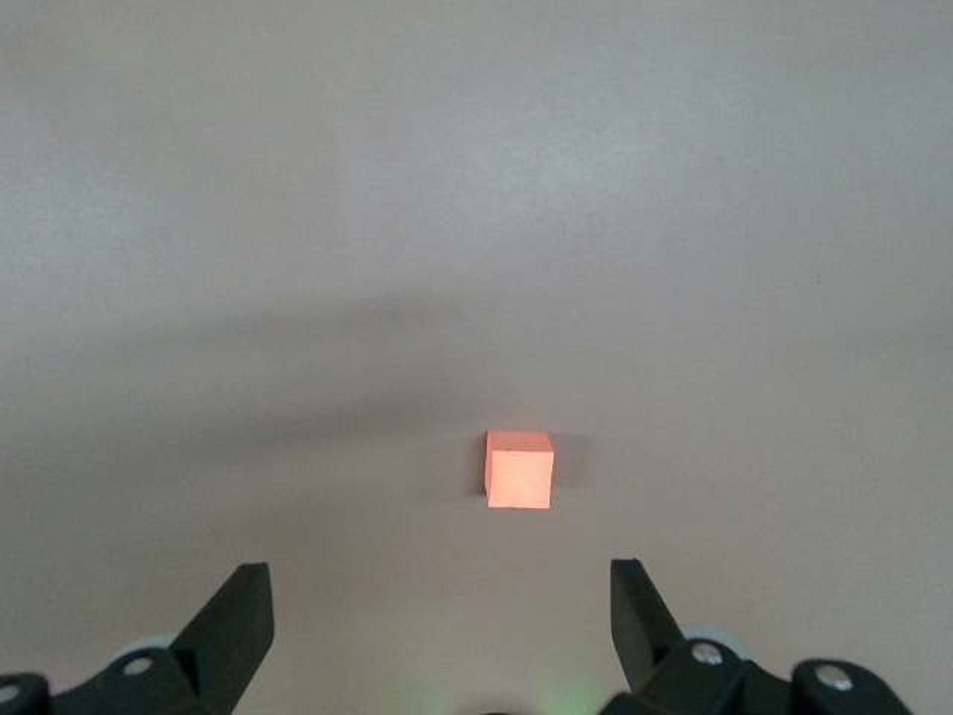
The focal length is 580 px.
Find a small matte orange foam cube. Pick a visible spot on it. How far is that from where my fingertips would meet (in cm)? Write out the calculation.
Where the fingertips would meet: pixel (442, 569), depth ≈ 16.4 cm
Small matte orange foam cube: pixel (517, 455), depth ≈ 55.4 cm
Forward = object depth - fingertip depth = 55.4 - 16.4 = 39.0 cm
Right of the fingertips ≈ 4.6 cm
Down from the fingertips ≈ 3.2 cm
Distance = √(forward² + right² + down²) = √(39.0² + 4.6² + 3.2²) = 39.4 cm
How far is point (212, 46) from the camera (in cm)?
51.6
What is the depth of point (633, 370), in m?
0.60
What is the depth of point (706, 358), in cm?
59.9
